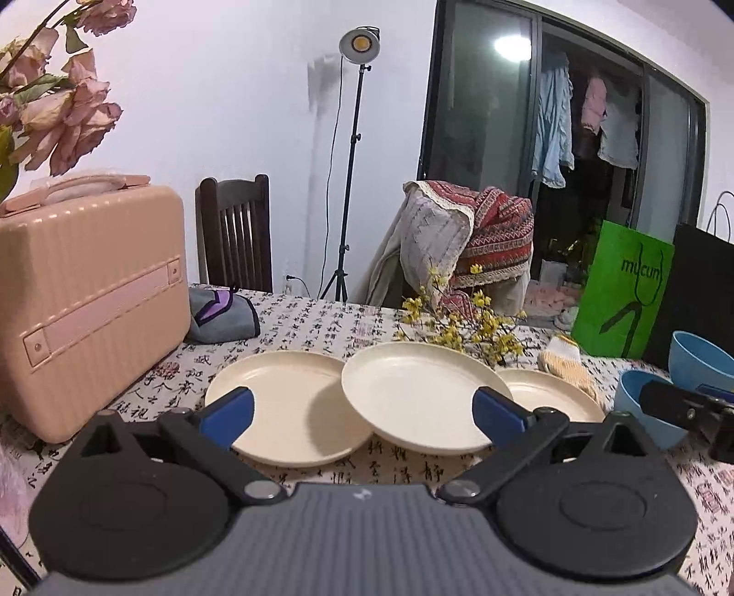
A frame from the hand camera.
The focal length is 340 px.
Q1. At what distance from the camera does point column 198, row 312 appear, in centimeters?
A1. 50.6 centimetres.

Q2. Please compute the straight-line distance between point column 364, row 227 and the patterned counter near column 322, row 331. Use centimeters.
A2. 129.5 centimetres.

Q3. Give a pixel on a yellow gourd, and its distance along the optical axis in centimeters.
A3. Not in view.

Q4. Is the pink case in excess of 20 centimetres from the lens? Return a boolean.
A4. True

